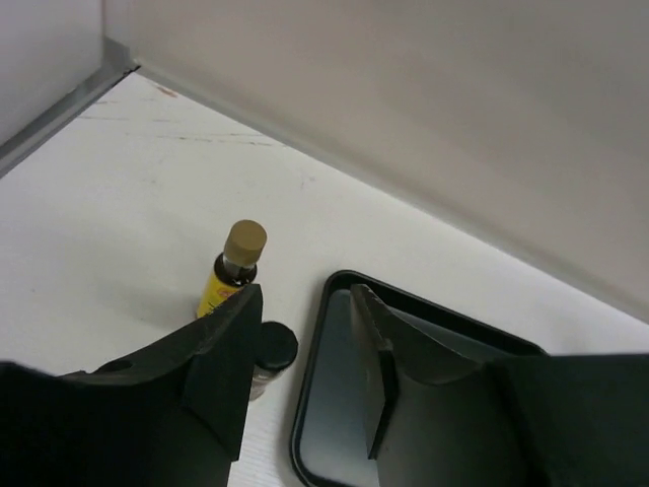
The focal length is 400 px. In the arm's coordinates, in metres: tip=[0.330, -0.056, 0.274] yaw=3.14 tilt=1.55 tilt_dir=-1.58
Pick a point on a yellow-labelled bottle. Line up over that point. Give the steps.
Yellow-labelled bottle: pixel (235, 266)
Going straight down, the gripper lands at: (193, 443)
Error right in the picture ≈ -0.007 m, after correcting for the viewing angle (in raw pixels, the point is right of the landing spot)
Error up in the picture ≈ 0.100 m
Picture right, in the arm's axes = (cos(yaw), sin(yaw)) = (cos(3.14), sin(3.14)) = (-1.000, 0.002)
Picture up, in the arm's axes = (-sin(yaw), cos(yaw)) = (-0.002, -1.000)
Move = error right × picture right + error up × picture up = -0.007 × (-1.000, 0.002) + 0.100 × (-0.002, -1.000) = (0.007, -0.100) m
Target = tip + move = (0.330, -0.056) + (0.007, -0.100) = (0.337, -0.156) m
Length of the move = √(0.007² + (-0.100)²) = 0.100 m
Already lined up (within 0.02 m)? 0.100 ≥ 0.02, so no
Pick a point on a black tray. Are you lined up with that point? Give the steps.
Black tray: pixel (328, 438)
Going straight down, the gripper lands at: (193, 443)
Error right in the picture ≈ 0.126 m
Error up in the picture ≈ 0.014 m
Picture right, in the arm's axes = (cos(yaw), sin(yaw)) = (cos(3.14), sin(3.14)) = (-1.000, 0.002)
Picture up, in the arm's axes = (-sin(yaw), cos(yaw)) = (-0.002, -1.000)
Move = error right × picture right + error up × picture up = 0.126 × (-1.000, 0.002) + 0.014 × (-0.002, -1.000) = (-0.126, -0.014) m
Target = tip + move = (0.330, -0.056) + (-0.126, -0.014) = (0.204, -0.070) m
Length of the move = √((-0.126)² + (-0.014)²) = 0.127 m
Lined up (within 0.02 m)? 0.127 ≥ 0.02, so no
